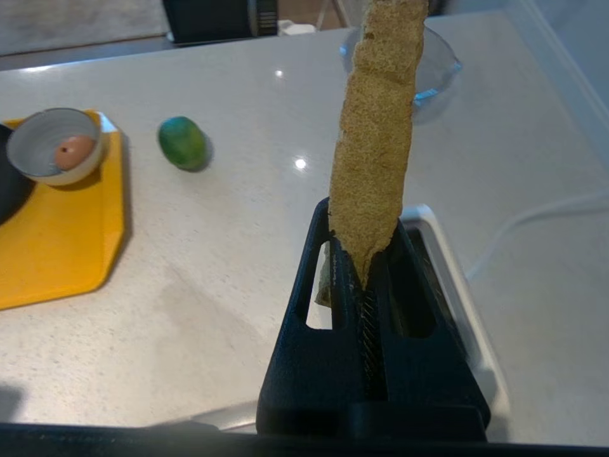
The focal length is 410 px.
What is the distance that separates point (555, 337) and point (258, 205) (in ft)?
1.423

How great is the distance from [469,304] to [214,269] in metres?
0.325

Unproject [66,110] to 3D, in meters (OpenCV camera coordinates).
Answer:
(-0.336, -0.167, 0.587)

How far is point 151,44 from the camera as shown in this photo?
191.5 centimetres

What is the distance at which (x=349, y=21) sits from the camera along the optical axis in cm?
200.9

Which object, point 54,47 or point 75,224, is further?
point 54,47

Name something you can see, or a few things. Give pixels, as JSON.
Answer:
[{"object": "pale green bread", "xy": [375, 145]}]

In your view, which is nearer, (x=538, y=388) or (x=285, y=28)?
(x=538, y=388)

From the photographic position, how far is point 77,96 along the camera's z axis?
2.207 feet

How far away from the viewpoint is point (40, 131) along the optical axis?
586 millimetres

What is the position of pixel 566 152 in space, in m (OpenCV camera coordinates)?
(0.425, -0.123, 0.652)

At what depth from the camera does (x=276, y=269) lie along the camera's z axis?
55.0 centimetres

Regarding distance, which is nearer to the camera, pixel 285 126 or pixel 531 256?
pixel 531 256

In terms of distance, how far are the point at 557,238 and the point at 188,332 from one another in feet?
1.736

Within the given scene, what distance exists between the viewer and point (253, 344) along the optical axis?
0.507 m

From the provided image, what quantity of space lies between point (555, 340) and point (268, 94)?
0.556 metres

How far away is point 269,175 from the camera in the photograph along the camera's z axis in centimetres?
61.5

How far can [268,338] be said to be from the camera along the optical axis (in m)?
0.510
